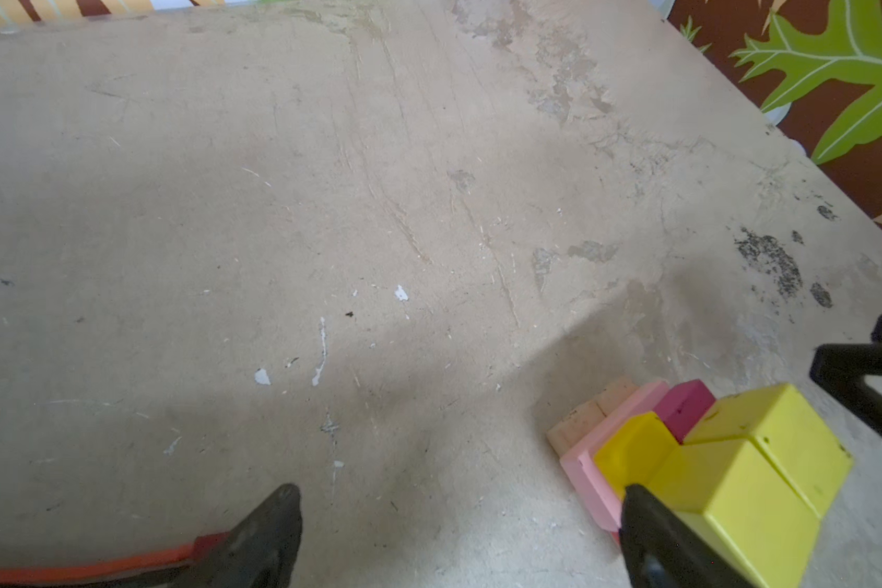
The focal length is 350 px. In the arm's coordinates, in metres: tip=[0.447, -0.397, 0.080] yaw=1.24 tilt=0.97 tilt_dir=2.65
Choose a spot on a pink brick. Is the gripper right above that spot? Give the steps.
Pink brick: at (582, 471)
Spot straight below the gripper: (425, 509)
Error right in the picture ≈ 0.057 m
Error up in the picture ≈ 0.011 m
Picture right, in the arm's axes = (cos(yaw), sin(yaw)) = (cos(1.24), sin(1.24)) = (0.325, 0.946)
Picture up, in the arm's axes = (-sin(yaw), cos(yaw)) = (-0.946, 0.325)
Move = error right × picture right + error up × picture up = 0.057 × (0.325, 0.946) + 0.011 × (-0.946, 0.325) = (0.008, 0.057) m
Target = tip + move = (0.447, -0.397) + (0.008, 0.057) = (0.455, -0.340) m
Length of the move = √(0.008² + 0.057²) = 0.058 m
Lined up (within 0.02 m)? 0.058 ≥ 0.02, so no
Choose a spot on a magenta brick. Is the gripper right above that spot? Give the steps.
Magenta brick: at (687, 404)
Spot straight below the gripper: (425, 509)
Error right in the picture ≈ 0.099 m
Error up in the picture ≈ 0.034 m
Picture right, in the arm's axes = (cos(yaw), sin(yaw)) = (cos(1.24), sin(1.24)) = (0.325, 0.946)
Picture up, in the arm's axes = (-sin(yaw), cos(yaw)) = (-0.946, 0.325)
Move = error right × picture right + error up × picture up = 0.099 × (0.325, 0.946) + 0.034 × (-0.946, 0.325) = (0.000, 0.105) m
Target = tip + move = (0.447, -0.397) + (0.000, 0.105) = (0.447, -0.292) m
Length of the move = √(0.000² + 0.105²) = 0.105 m
Lined up (within 0.02 m)? 0.105 ≥ 0.02, so no
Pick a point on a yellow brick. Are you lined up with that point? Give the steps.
Yellow brick: at (632, 451)
Spot straight below the gripper: (425, 509)
Error right in the picture ≈ 0.070 m
Error up in the picture ≈ 0.017 m
Picture right, in the arm's axes = (cos(yaw), sin(yaw)) = (cos(1.24), sin(1.24)) = (0.325, 0.946)
Picture up, in the arm's axes = (-sin(yaw), cos(yaw)) = (-0.946, 0.325)
Move = error right × picture right + error up × picture up = 0.070 × (0.325, 0.946) + 0.017 × (-0.946, 0.325) = (0.007, 0.072) m
Target = tip + move = (0.447, -0.397) + (0.007, 0.072) = (0.454, -0.325) m
Length of the move = √(0.007² + 0.072²) = 0.072 m
Lined up (within 0.02 m)? 0.072 ≥ 0.02, so no
